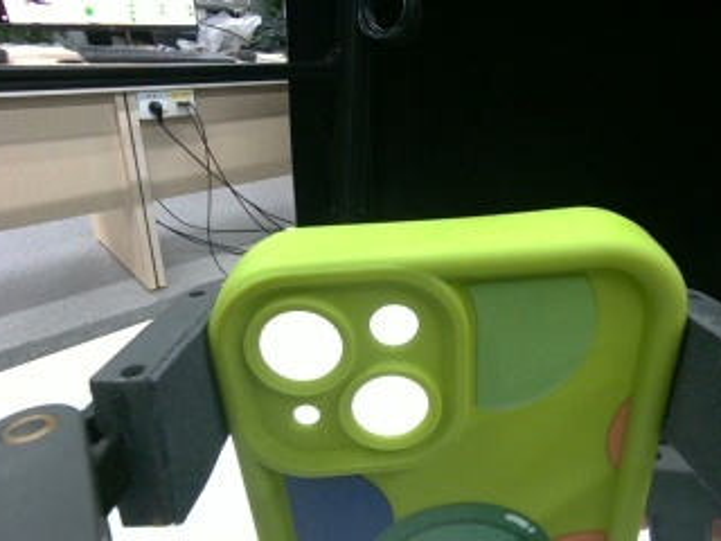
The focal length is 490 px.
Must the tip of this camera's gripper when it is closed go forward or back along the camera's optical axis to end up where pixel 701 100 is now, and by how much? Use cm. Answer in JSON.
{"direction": "forward", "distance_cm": 68.7}

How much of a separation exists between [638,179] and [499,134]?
0.340 m

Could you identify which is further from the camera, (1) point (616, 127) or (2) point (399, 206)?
(2) point (399, 206)

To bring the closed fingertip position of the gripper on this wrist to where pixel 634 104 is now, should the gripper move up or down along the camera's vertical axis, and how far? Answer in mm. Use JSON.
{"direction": "up", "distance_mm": 322}

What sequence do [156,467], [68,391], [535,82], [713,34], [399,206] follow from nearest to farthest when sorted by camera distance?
[156,467]
[68,391]
[713,34]
[535,82]
[399,206]

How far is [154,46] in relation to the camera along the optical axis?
1.818 m

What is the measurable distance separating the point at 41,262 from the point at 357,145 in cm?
136.7

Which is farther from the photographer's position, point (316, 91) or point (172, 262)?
point (172, 262)

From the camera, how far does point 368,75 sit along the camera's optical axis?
1.365 meters

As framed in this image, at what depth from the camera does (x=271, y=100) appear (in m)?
1.772

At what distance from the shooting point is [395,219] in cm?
149.5

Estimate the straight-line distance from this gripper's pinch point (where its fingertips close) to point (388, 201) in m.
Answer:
1.398

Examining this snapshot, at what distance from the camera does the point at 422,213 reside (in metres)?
1.400

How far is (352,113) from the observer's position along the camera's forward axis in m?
1.384

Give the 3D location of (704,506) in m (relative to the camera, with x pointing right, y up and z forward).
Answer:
(0.098, -0.068, 0.132)

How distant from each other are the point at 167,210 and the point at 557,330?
243.1 centimetres

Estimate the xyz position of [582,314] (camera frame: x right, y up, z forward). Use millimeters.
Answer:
(33, -6, 69)

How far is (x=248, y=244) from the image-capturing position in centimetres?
209.9

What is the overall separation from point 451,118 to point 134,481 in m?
1.253

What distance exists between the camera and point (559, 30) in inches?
37.62

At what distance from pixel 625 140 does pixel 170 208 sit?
199.1 cm

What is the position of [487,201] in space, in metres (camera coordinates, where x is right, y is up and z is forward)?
(0.323, 0.174, 1.214)

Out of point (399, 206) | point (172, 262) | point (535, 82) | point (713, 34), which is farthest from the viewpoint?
point (172, 262)

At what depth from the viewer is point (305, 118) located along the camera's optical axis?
138.2 cm

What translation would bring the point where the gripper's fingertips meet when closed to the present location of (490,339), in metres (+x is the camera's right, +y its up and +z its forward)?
(0.002, -0.003, -0.041)

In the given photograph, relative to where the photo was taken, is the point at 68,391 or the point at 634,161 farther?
the point at 634,161

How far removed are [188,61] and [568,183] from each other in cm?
120.3
